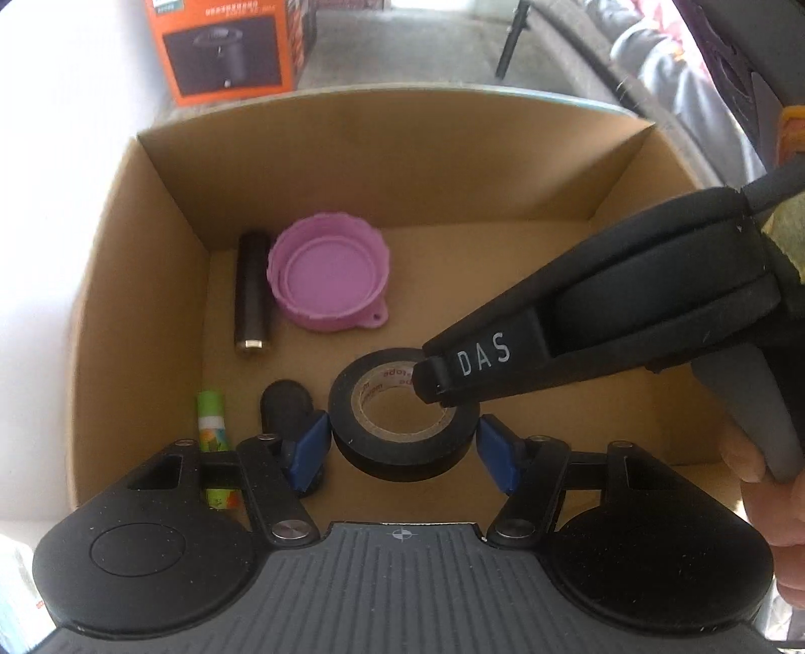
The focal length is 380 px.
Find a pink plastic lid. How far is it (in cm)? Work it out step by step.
Location: (328, 264)
Endpoints: (267, 272), (388, 272)
Size in the image = 388 − 267 = 121 px
True size ≈ 7.2 cm
Depth = focal length × true size / size in the image = 380 × 7.2 / 121 = 22.6 cm
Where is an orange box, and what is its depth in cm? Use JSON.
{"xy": [233, 49], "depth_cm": 75.2}
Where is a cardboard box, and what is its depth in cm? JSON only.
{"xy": [479, 184], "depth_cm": 23.2}
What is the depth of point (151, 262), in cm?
14.5
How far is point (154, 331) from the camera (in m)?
0.145
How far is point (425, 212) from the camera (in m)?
0.251
